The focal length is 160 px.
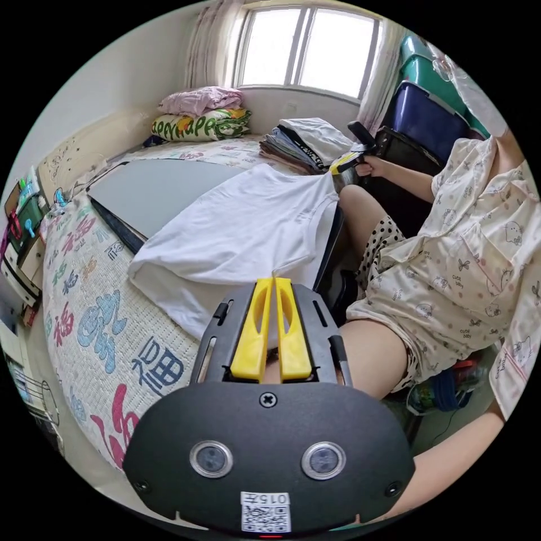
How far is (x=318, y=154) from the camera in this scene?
2.664 ft

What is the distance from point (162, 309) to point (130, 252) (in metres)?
0.292

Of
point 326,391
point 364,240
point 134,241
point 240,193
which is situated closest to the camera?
point 326,391

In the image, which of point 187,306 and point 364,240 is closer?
point 187,306

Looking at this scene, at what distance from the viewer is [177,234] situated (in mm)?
454

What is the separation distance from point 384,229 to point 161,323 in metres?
0.950

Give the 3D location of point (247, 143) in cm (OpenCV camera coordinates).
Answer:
(-27.8, -147.8, 139.2)

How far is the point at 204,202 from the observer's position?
0.559 m

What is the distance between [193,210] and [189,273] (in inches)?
11.94

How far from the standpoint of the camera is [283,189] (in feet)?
2.206

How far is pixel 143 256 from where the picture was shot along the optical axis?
37.6 cm

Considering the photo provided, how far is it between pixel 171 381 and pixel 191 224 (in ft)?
1.552

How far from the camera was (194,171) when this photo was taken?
29.76 inches

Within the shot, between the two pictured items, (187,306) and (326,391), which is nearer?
(326,391)

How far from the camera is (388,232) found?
0.635m

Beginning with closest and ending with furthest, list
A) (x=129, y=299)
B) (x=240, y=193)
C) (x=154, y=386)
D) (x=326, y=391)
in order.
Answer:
(x=326, y=391), (x=154, y=386), (x=129, y=299), (x=240, y=193)

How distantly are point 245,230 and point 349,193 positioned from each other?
2.234 ft

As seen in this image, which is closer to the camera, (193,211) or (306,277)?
(306,277)

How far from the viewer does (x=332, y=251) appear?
0.505 metres

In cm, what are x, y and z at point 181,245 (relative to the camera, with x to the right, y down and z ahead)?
(-27.4, -9.2, 42.9)

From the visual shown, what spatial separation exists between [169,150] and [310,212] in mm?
1894

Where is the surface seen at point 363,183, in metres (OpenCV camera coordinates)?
(0.772, -0.777, 1.069)

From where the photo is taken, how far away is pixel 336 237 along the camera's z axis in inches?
21.70
